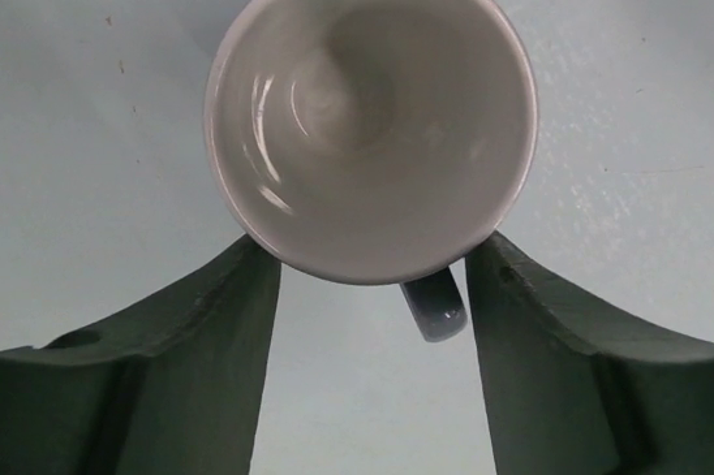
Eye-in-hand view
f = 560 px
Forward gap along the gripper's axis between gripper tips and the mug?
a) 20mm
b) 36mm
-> a) 20mm
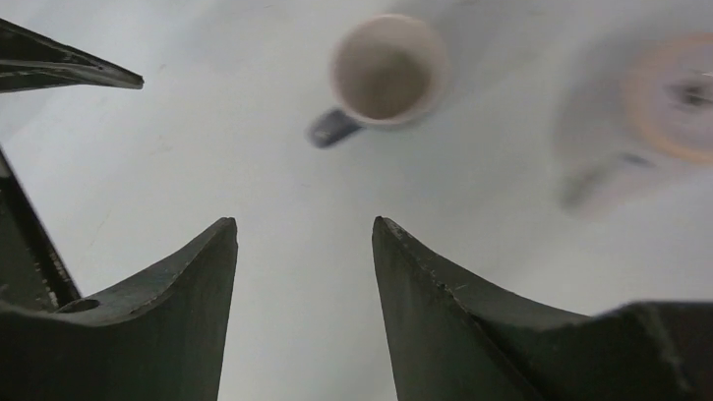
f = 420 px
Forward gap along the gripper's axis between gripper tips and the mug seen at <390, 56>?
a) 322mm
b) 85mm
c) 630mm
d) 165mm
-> d) 165mm
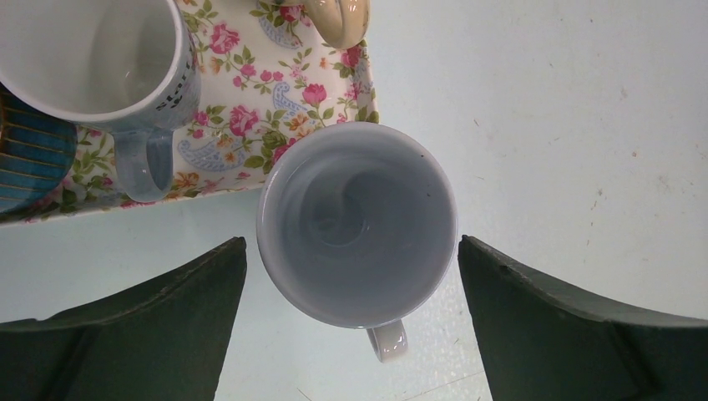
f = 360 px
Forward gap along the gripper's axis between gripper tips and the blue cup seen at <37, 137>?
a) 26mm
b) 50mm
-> b) 50mm
